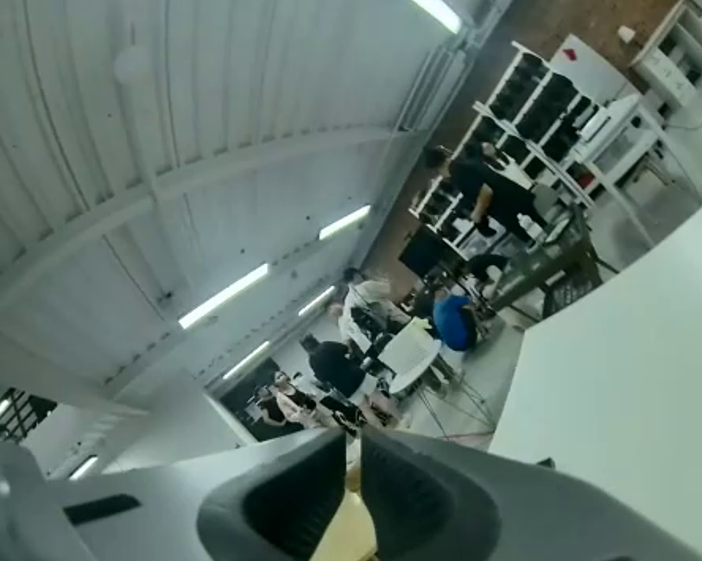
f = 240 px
What distance is the spot at pixel (x=195, y=436) from the camera at? Answer in a sentence.
The spot at pixel (x=195, y=436) appears at a camera distance of 9.8ft.
For this image, is the spot at pixel (x=296, y=225) less than 20ft away from the camera? Write 1 for yes and 0 for no.
1
Work out whether the spot at pixel (x=399, y=203) or the spot at pixel (x=155, y=441) is the more distant one. Answer in a sentence.
Of the spot at pixel (x=399, y=203) and the spot at pixel (x=155, y=441), the one farther from the camera is the spot at pixel (x=399, y=203).
Say the depth of the spot at pixel (x=340, y=100). Answer in a sentence.
The camera sees the spot at pixel (x=340, y=100) at a depth of 7.7ft.
Please report the distance between the lens and the spot at pixel (x=290, y=180). Answer in a sentence.
The camera depth at the spot at pixel (x=290, y=180) is 9.1ft.
Is the spot at pixel (x=527, y=315) less than 5.2ft out from the lens? Write 1 for yes and 0 for no.
1
